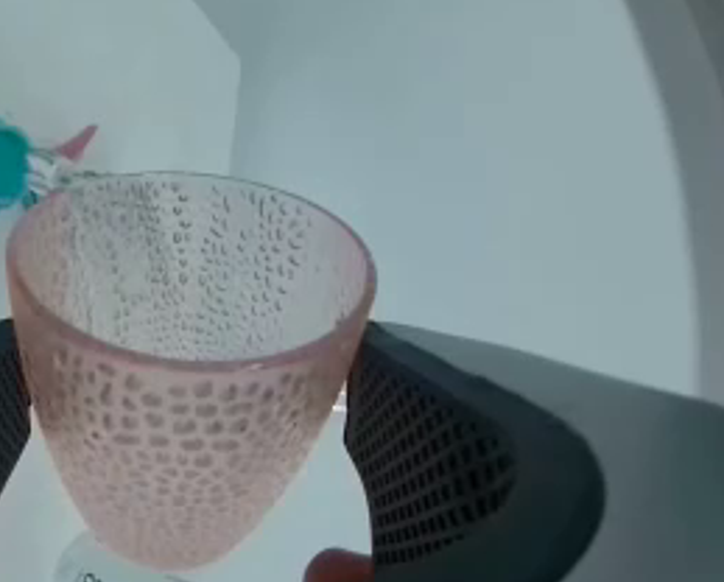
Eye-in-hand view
Seen from the camera, which is farther off, the surface at (398, 253) or the surface at (43, 4)?
the surface at (398, 253)

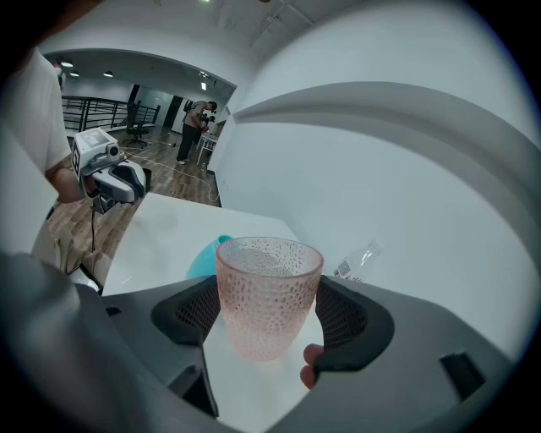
Seen from the camera, which is farther off, the surface at (330, 145) or the surface at (259, 134)?
the surface at (259, 134)

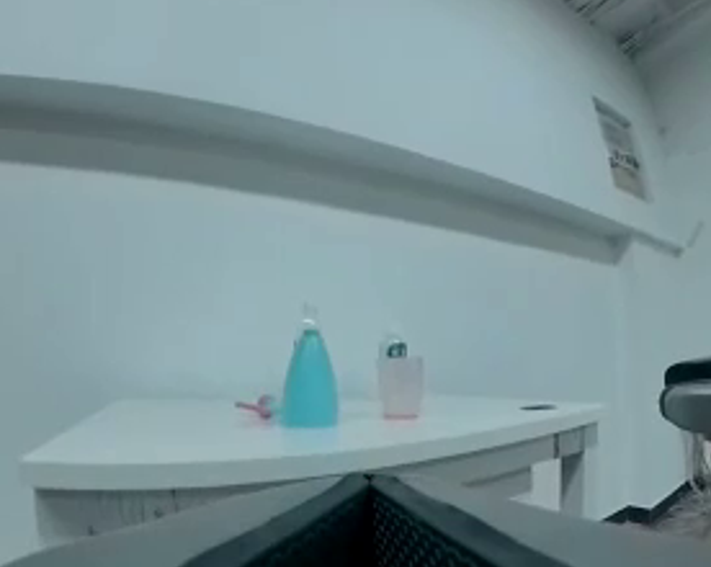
Seen from the camera, which is farther off, the surface at (627, 215) or the surface at (305, 251)?
the surface at (627, 215)

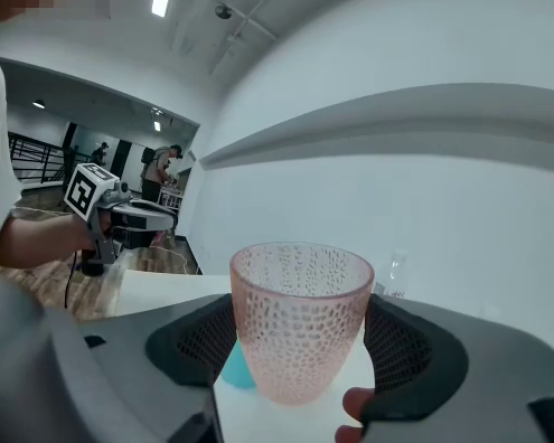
Seen from the camera, which is farther off, the surface at (381, 311) or the surface at (194, 154)?
the surface at (194, 154)

